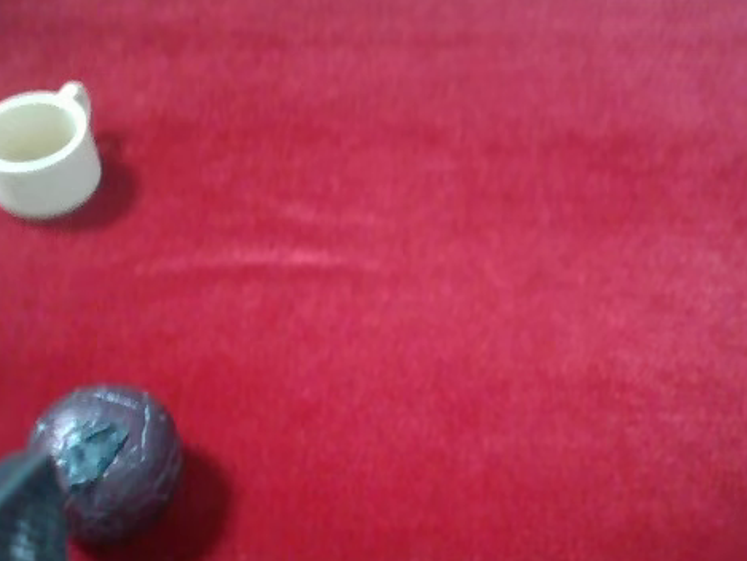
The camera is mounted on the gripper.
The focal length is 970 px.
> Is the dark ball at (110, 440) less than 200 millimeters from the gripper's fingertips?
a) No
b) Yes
a
